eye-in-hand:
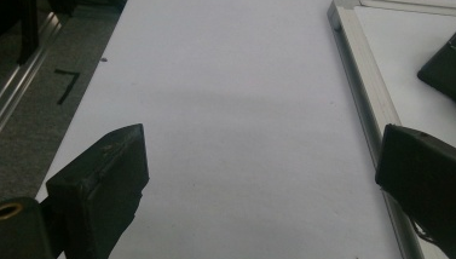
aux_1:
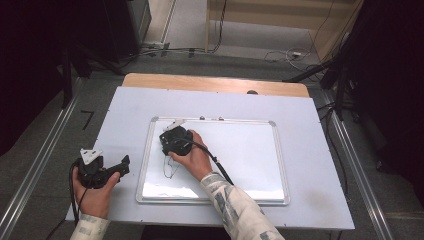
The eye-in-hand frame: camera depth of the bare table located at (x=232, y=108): 16.8 cm
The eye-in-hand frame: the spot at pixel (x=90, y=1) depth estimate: 124.7 cm
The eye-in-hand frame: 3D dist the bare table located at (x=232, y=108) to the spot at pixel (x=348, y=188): 8.2 cm
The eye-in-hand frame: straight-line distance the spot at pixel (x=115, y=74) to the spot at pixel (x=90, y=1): 133.7 cm
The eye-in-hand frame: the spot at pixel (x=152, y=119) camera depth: 15.7 cm
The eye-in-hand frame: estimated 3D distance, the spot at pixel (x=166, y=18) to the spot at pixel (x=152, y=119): 10.1 cm
